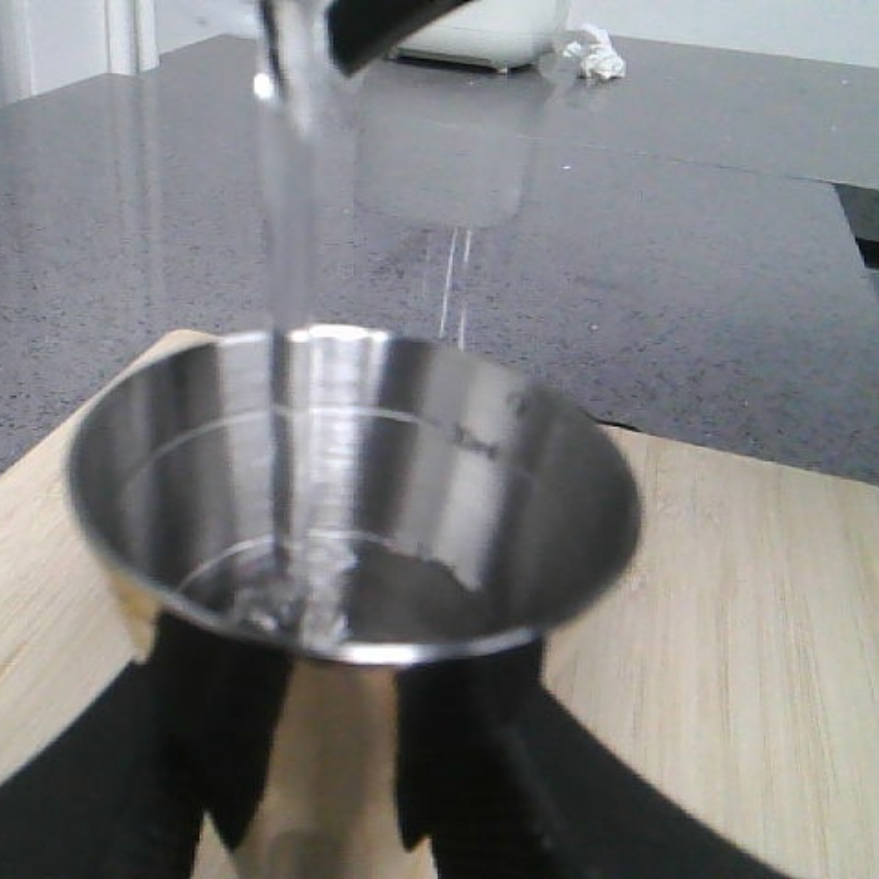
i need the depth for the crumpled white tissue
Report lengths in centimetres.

97.1 centimetres

